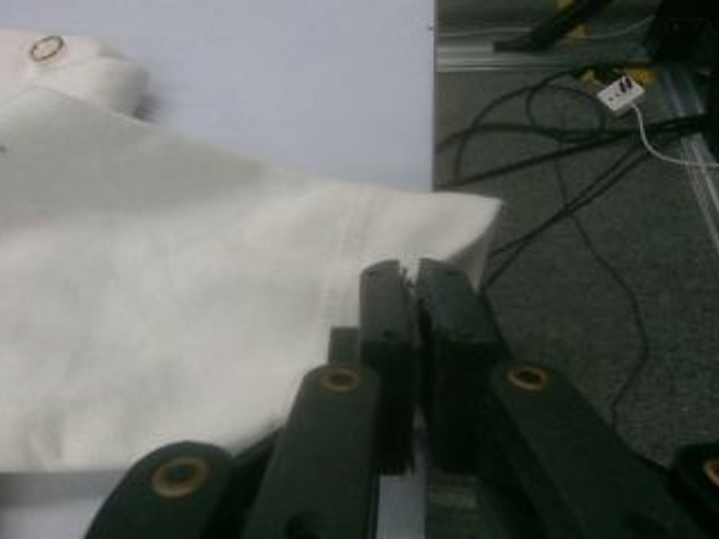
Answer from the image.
Q: Let me know the depth of the surface at x=68, y=97.
A: 0.103 m.
Q: I'd like the distance from the camera to the surface at x=111, y=418.
A: 0.089 m.
Q: Is the surface at x=711, y=126 or the surface at x=322, y=223 the nearer one?
A: The surface at x=322, y=223.
Q: The surface at x=75, y=140 or the surface at x=290, y=156, which one's closer?
A: The surface at x=75, y=140.
Q: Is the surface at x=162, y=416 less than 0.2 m from the camera? Reply YES or NO.
A: YES.
